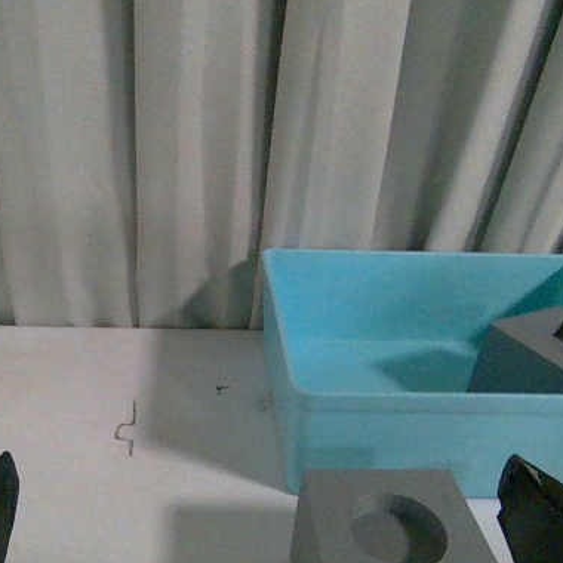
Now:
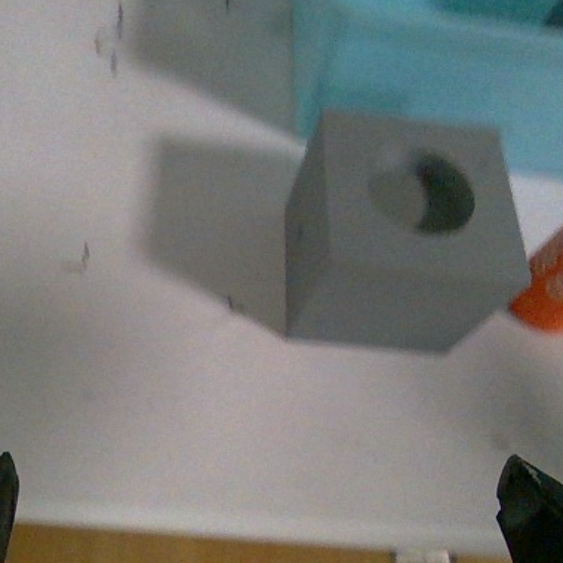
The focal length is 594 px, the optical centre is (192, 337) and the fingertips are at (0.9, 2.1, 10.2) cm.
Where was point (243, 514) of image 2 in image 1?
out of view
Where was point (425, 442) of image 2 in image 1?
out of view
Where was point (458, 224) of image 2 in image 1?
[438, 555]
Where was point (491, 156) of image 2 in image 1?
[450, 492]
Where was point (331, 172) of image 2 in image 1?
[319, 522]
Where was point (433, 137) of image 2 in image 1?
[398, 483]
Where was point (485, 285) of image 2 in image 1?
out of view
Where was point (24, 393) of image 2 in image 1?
out of view
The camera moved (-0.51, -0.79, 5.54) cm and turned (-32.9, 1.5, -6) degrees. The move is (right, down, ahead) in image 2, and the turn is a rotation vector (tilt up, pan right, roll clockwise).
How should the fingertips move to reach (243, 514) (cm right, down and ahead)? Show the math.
Match in image 1: out of view, so can't triangulate
Depth ≈ 28.0 cm
Right of the camera = (x − centre x) × depth ÷ focal length = (243 − 192) × 28.0 ÷ 594 = 2.4 cm
Down from the camera = (y − centre y) × depth ÷ focal length = (514 − 337) × 28.0 ÷ 594 = 8.3 cm
Offset = (right, down, depth) − fingertips = (2.4, 8.3, 28.0) − (0.9, 2.1, 10.2) = (1.5, 6.2, 17.8) cm
Between the fingers? no
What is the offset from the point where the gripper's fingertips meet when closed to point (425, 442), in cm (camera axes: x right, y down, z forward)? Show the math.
Match in image 1: out of view, so can't triangulate
Depth ≈ 30.6 cm
Right of the camera = (x − centre x) × depth ÷ focal length = (425 − 192) × 30.6 ÷ 594 = 12.0 cm
Down from the camera = (y − centre y) × depth ÷ focal length = (442 − 337) × 30.6 ÷ 594 = 5.4 cm
Offset = (right, down, depth) − fingertips = (12.0, 5.4, 30.6) − (0.9, 2.1, 10.2) = (11.1, 3.3, 20.4) cm
Between the fingers? no
